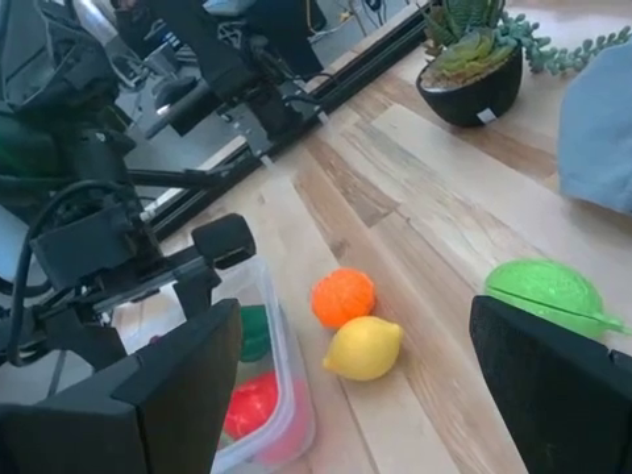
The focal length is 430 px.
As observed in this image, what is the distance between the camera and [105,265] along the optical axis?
259 millimetres

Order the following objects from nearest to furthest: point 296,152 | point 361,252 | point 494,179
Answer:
point 494,179 < point 361,252 < point 296,152

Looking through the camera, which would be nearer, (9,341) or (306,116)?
(9,341)

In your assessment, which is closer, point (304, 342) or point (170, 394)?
point (170, 394)

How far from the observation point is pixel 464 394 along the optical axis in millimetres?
271

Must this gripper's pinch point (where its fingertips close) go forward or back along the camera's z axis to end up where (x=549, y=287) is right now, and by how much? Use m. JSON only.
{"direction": "forward", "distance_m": 0.130}

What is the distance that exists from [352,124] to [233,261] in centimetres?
35.5

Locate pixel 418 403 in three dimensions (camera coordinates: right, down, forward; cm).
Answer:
(6.8, 11.1, 28.3)

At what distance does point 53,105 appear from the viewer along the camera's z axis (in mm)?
284

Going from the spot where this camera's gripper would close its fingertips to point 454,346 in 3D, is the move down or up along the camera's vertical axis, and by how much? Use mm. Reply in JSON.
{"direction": "down", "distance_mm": 57}

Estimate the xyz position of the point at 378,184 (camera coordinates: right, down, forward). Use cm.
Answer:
(6.9, -5.7, 47.2)

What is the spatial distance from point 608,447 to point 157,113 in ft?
3.55

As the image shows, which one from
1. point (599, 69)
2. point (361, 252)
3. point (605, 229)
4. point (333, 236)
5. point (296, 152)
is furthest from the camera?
point (296, 152)

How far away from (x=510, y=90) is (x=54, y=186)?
0.39m

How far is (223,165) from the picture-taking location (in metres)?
0.71

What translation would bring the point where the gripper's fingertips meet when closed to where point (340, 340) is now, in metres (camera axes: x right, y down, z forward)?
(0.007, 0.055, 0.197)

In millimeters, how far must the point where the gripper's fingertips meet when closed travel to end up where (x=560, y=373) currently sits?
48

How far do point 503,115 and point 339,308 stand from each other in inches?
10.47

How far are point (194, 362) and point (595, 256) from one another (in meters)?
0.29

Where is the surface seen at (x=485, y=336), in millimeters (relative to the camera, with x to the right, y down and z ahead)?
(39, 23, 99)

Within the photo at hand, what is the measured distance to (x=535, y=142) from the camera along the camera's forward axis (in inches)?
15.09

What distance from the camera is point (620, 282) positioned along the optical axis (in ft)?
0.87

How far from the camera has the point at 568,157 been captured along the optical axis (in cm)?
31.2

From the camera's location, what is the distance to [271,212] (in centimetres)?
55.9

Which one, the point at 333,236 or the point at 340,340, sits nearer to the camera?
the point at 340,340

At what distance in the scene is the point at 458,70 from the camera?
1.279 feet

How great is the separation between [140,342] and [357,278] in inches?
12.48
